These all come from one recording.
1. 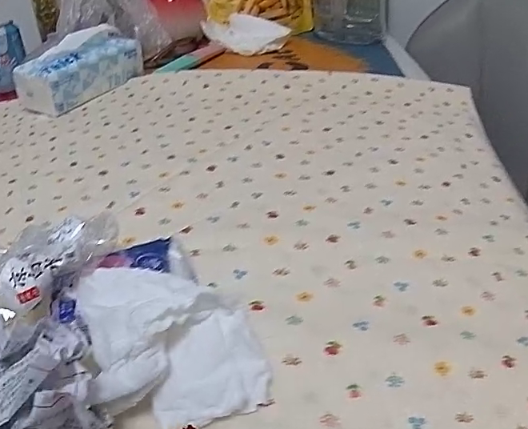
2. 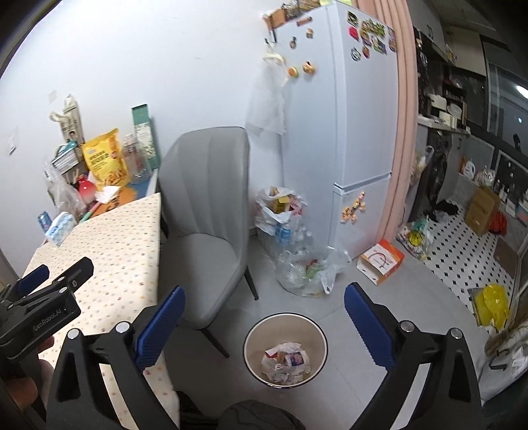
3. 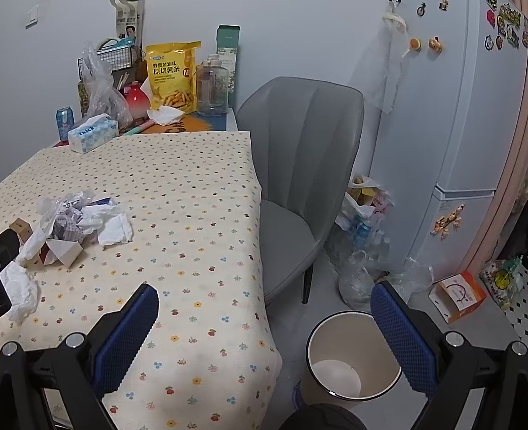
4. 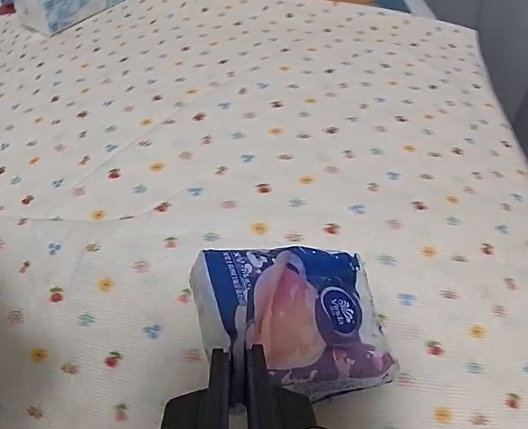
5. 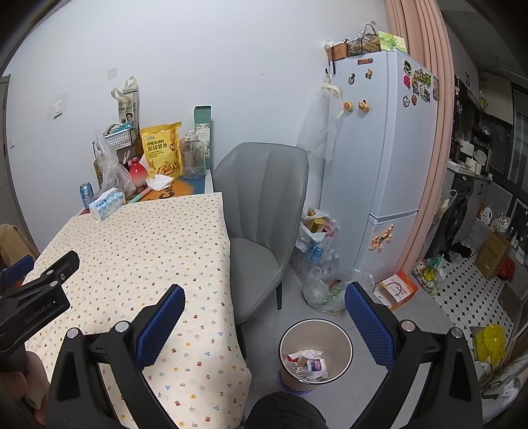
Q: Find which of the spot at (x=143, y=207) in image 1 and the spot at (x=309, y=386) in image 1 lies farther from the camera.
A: spot at (x=143, y=207) in image 1
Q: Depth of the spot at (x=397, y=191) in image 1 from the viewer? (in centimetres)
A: 35.3
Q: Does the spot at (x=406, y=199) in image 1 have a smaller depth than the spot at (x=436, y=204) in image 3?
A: Yes
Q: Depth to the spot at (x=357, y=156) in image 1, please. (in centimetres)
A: 40.2
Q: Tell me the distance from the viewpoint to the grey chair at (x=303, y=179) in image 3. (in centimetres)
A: 91.7
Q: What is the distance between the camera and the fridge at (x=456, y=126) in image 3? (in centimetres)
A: 74.4
